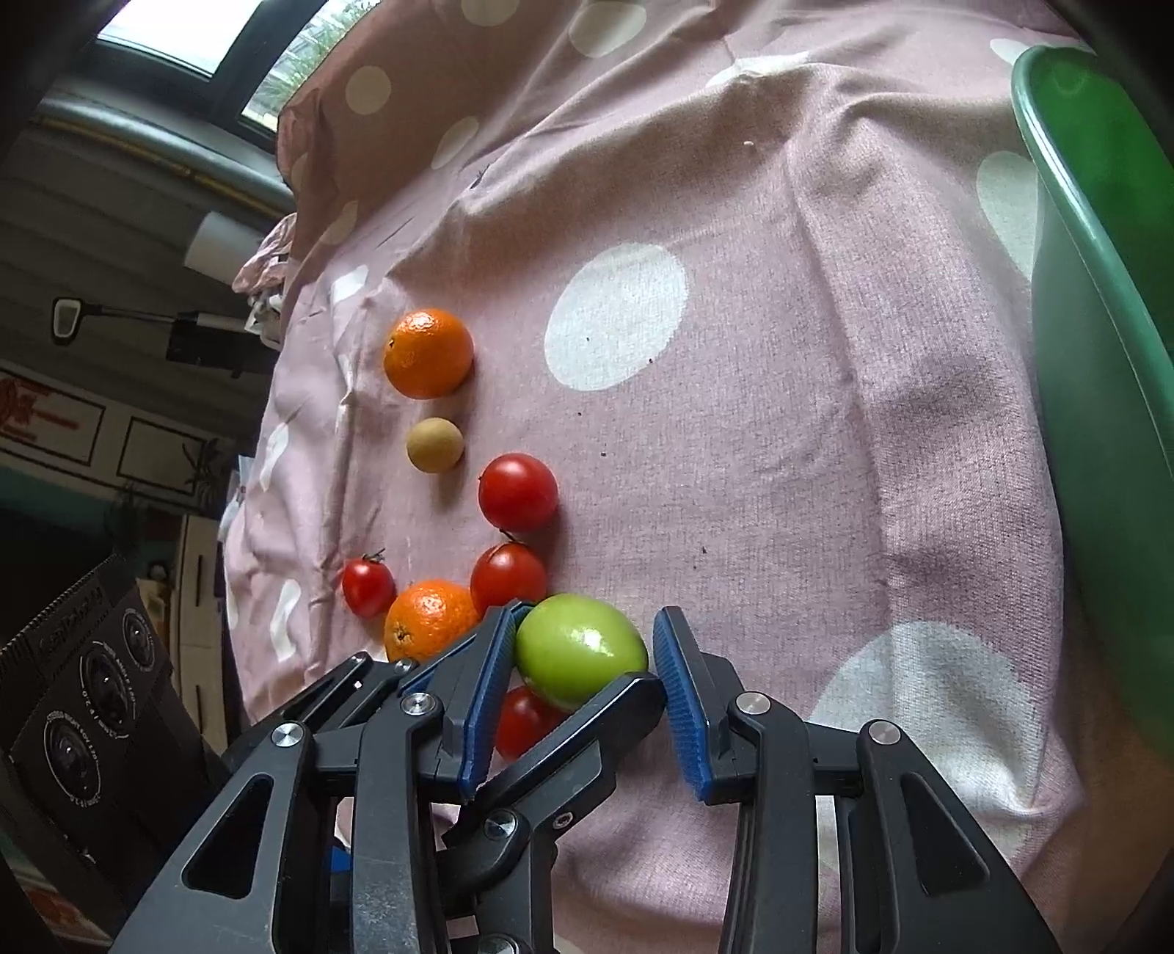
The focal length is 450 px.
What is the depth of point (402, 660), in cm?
13.0
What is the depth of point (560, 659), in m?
0.110
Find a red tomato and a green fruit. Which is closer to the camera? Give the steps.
Red tomato: at (515, 488), depth ≈ 15.1 cm
Green fruit: at (572, 643), depth ≈ 11.1 cm
Compare the depths: 11.1 < 15.1
Closer to the camera: green fruit
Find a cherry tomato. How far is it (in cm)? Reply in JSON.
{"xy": [368, 588], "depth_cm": 20.1}
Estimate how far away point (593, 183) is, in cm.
17.3
